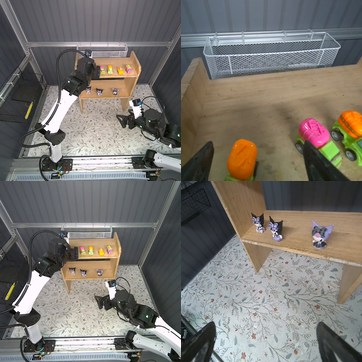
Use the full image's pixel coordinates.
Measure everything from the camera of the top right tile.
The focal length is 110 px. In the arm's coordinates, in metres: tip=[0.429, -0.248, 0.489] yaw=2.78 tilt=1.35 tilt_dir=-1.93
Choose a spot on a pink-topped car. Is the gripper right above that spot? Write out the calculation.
Pink-topped car: pixel (313, 132)
Spot straight below the gripper: (257, 166)
Gap right in the picture ≈ 0.063 m
Gap up in the picture ≈ 0.018 m
Picture right, in the arm's axes = (cos(yaw), sin(yaw)) = (cos(2.78), sin(2.78)) = (-0.935, 0.354)
Picture up, in the arm's axes = (-sin(yaw), cos(yaw)) = (-0.354, -0.935)
Move = gap right × picture right + gap up × picture up = 0.063 × (-0.935, 0.354) + 0.018 × (-0.354, -0.935) = (-0.065, 0.005) m
New position = tip + move = (0.429, -0.248) + (-0.065, 0.005) = (0.364, -0.243) m
Distance to move = √((-0.065)² + 0.005²) = 0.065 m
Lined up (within 0.02 m)? 0.065 ≥ 0.02, so no
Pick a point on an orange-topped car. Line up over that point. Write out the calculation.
Orange-topped car: pixel (242, 157)
Spot straight below the gripper: (257, 166)
Gap right in the picture ≈ -0.013 m
Gap up in the picture ≈ -0.005 m (measured in the arm's xy plane; from this camera angle, the point appears above the landing spot)
Picture right, in the arm's axes = (cos(yaw), sin(yaw)) = (cos(2.78), sin(2.78)) = (-0.935, 0.354)
Picture up, in the arm's axes = (-sin(yaw), cos(yaw)) = (-0.354, -0.935)
Move = gap right × picture right + gap up × picture up = -0.013 × (-0.935, 0.354) + (-0.005) × (-0.354, -0.935) = (0.014, 0.000) m
New position = tip + move = (0.429, -0.248) + (0.014, 0.000) = (0.443, -0.248) m
Distance to move = √(0.014² + 0.000²) = 0.014 m
Lined up already (within 0.02 m)? 0.014 < 0.02, so yes
